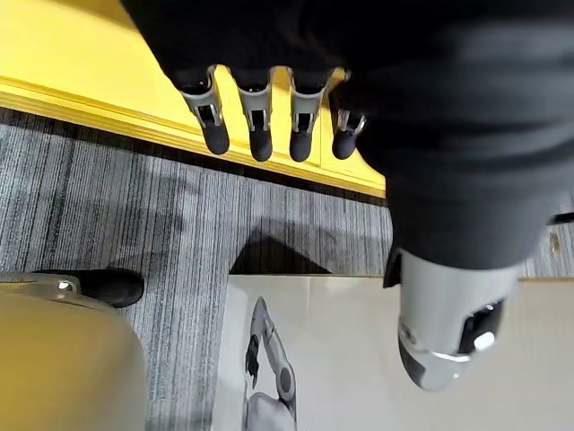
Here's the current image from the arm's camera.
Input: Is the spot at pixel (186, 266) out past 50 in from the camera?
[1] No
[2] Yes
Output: 1
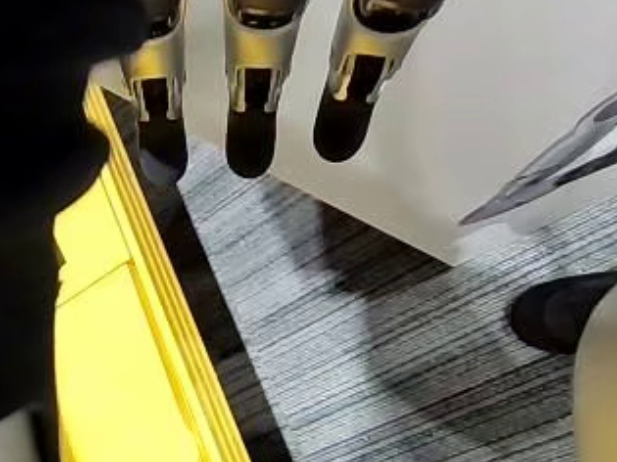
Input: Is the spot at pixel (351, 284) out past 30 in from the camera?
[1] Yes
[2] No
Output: 2
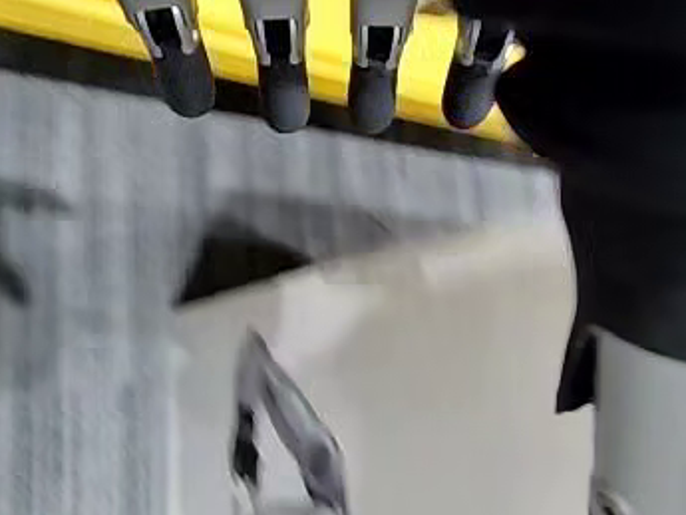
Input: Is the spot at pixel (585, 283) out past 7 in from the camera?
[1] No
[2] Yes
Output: 1
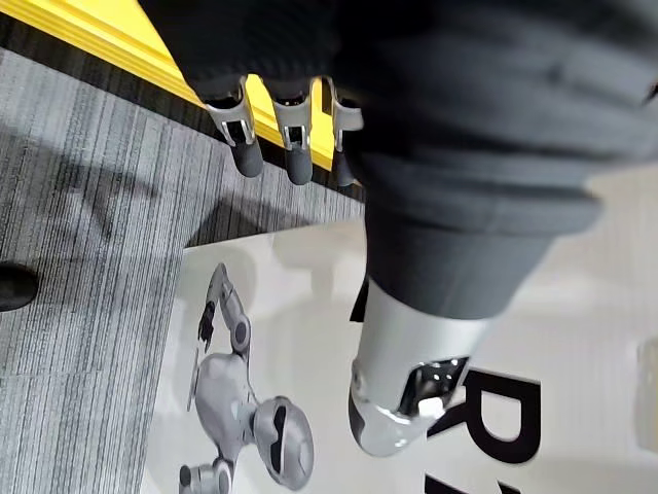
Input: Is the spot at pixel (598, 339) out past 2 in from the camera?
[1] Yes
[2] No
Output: 1
